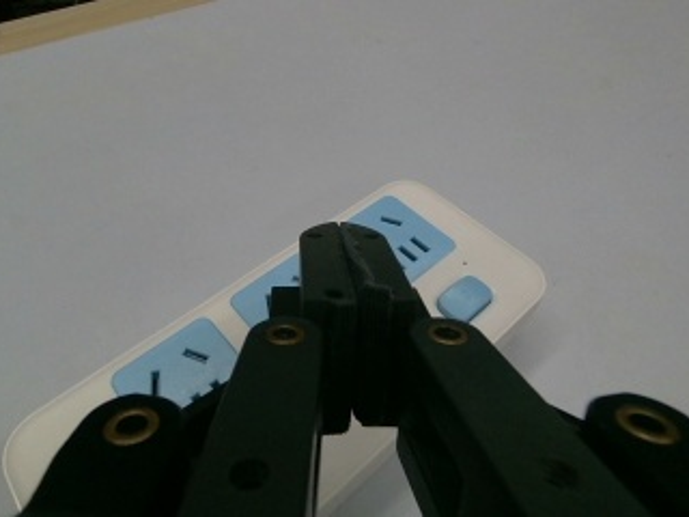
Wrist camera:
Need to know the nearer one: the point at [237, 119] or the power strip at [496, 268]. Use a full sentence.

The point at [237, 119] and the power strip at [496, 268] differ in depth, and the closer of them is the power strip at [496, 268].

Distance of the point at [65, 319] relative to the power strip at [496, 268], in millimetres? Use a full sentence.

A straight line from the power strip at [496, 268] to the point at [65, 319] would be 161 millimetres long.

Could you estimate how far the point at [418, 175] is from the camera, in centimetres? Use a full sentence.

The point at [418, 175] has a depth from the camera of 23.3 centimetres.

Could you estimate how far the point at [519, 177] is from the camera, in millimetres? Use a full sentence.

The depth of the point at [519, 177] is 235 millimetres.

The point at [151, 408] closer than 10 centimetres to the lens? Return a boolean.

True

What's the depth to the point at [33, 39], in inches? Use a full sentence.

Along the camera's viewing axis, the point at [33, 39] is 12.6 inches out.

